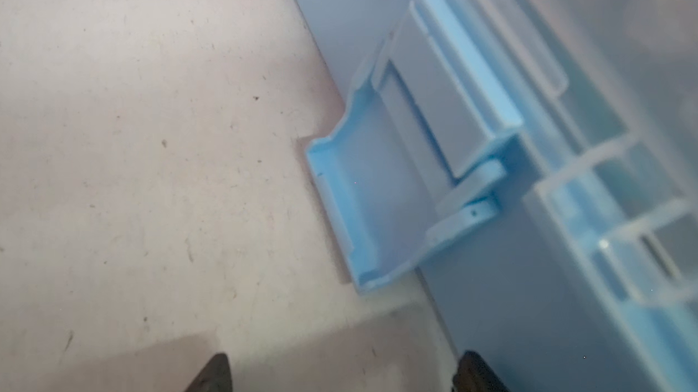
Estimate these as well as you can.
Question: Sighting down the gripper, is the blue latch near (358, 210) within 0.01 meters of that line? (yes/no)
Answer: no

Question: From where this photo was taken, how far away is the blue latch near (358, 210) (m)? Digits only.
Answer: 0.117

